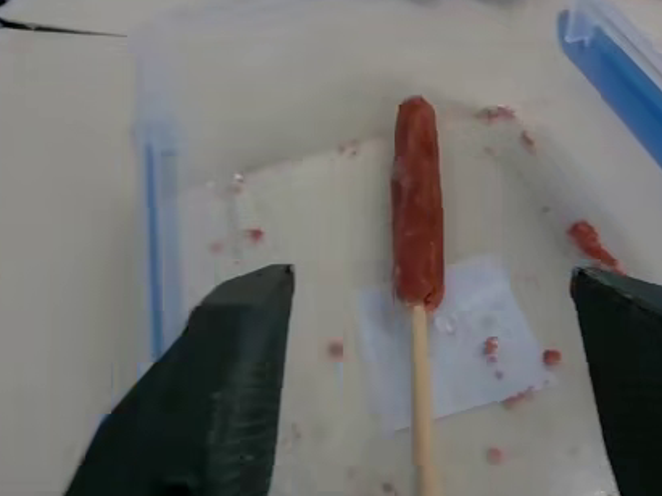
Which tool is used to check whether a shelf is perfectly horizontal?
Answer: A spirit level is used to check whether a shelf is horizontal.
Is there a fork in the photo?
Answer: No, there is no fork in view.
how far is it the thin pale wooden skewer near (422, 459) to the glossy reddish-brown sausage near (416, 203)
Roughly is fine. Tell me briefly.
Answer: About 82 mm, straight-line.
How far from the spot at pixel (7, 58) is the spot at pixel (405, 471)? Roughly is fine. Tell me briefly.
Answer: Best guess: 299 mm.
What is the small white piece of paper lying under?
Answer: The sausage on a stick
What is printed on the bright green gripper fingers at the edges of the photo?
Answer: The gripper fingers are black, not bright green, and no printing can be seen on them.
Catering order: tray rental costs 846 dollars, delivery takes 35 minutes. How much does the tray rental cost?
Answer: The tray rental costs 846 dollars.
